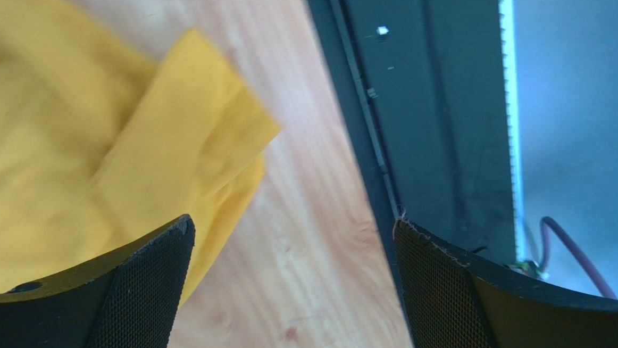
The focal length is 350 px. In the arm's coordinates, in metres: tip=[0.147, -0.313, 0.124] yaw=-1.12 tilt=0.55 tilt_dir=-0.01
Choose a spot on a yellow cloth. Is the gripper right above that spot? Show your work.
Yellow cloth: pixel (29, 148)
Going straight down, the gripper lands at: (253, 152)
Offset right in the picture ~ -0.138 m
Offset up in the picture ~ 0.015 m
Picture right, in the arm's axes = (cos(yaw), sin(yaw)) = (cos(-1.12), sin(-1.12)) = (0.436, -0.900)
Picture up, in the arm's axes = (-sin(yaw), cos(yaw)) = (0.900, 0.436)
Move = offset right * picture right + offset up * picture up = -0.138 * (0.436, -0.900) + 0.015 * (0.900, 0.436) = (-0.047, 0.131) m
New position = tip + move = (0.147, -0.313) + (-0.047, 0.131) = (0.100, -0.182) m
Length of the move = sqrt((-0.047)**2 + 0.131**2) = 0.139 m
Lined up (within 0.02 m)? 0.139 >= 0.02, so no
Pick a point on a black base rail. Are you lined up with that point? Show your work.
Black base rail: pixel (437, 108)
Going straight down, the gripper lands at: (253, 152)
Offset right in the picture ~ 0.154 m
Offset up in the picture ~ 0.024 m
Picture right, in the arm's axes = (cos(yaw), sin(yaw)) = (cos(-1.12), sin(-1.12)) = (0.436, -0.900)
Picture up, in the arm's axes = (-sin(yaw), cos(yaw)) = (0.900, 0.436)
Move = offset right * picture right + offset up * picture up = 0.154 * (0.436, -0.900) + 0.024 * (0.900, 0.436) = (0.089, -0.128) m
New position = tip + move = (0.147, -0.313) + (0.089, -0.128) = (0.236, -0.441) m
Length of the move = sqrt(0.089**2 + (-0.128)**2) = 0.156 m
Lined up (within 0.02 m)? 0.156 >= 0.02, so no
